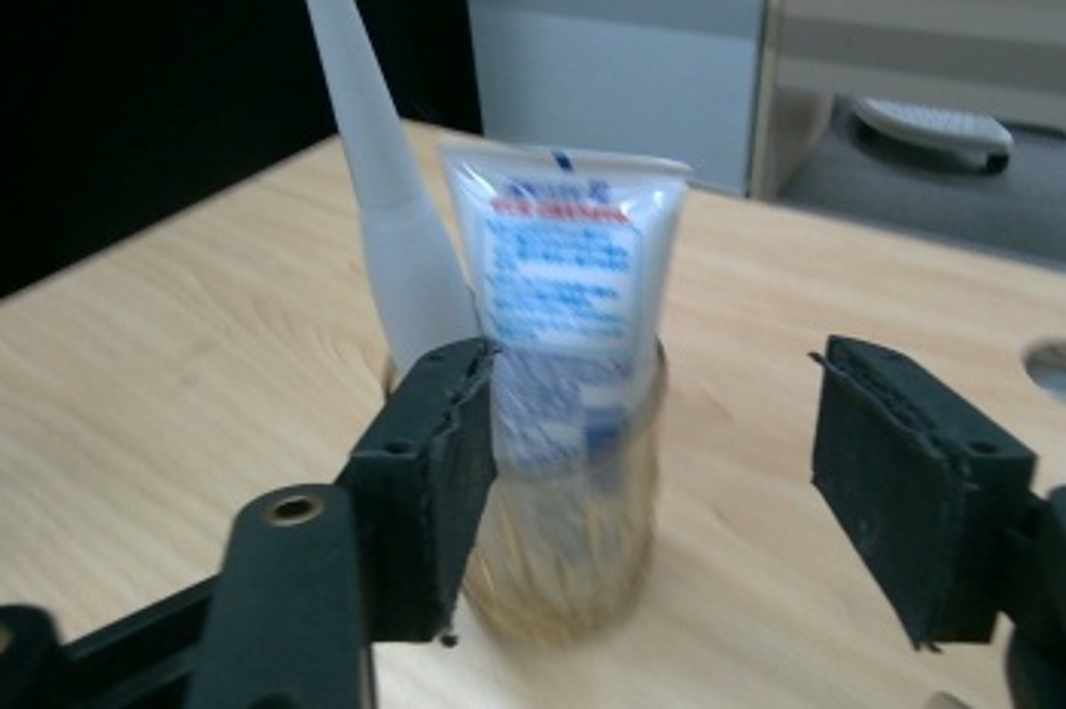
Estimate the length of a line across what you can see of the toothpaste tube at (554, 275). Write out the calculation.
Real span ≈ 7.9 cm
Edge pixels: (536, 477), (565, 153)
Span in the image = √((565 − 536)² + (477 − 153)²) = 325 px
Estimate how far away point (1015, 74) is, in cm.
110.0
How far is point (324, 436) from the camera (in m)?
0.303
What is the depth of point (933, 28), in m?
1.123
